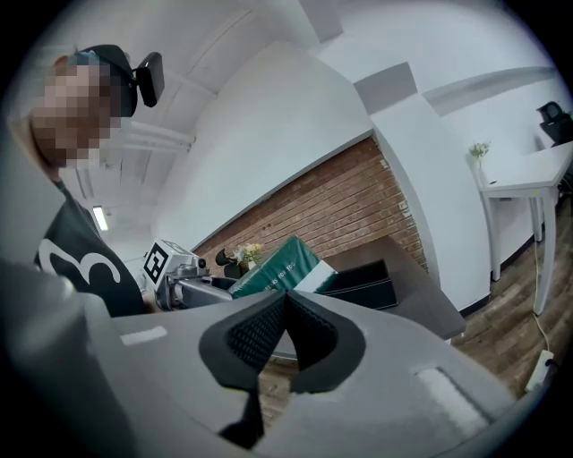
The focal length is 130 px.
The spot at pixel column 382, row 131 appears at a camera distance of 55.7 centimetres.
Of the spot at pixel column 214, row 165 and the spot at pixel column 349, row 253, the one sitting further away is the spot at pixel column 214, row 165.
From where the picture was taken, the spot at pixel column 220, row 121 is about 115.3 centimetres away.
Measured from the camera, the spot at pixel column 222, row 123 is 114.3 centimetres away.
Looking through the camera, the spot at pixel column 184, row 274 is about 16.6 centimetres away.
In this image, the depth of the spot at pixel column 269, row 201 is roughly 115.6 centimetres.
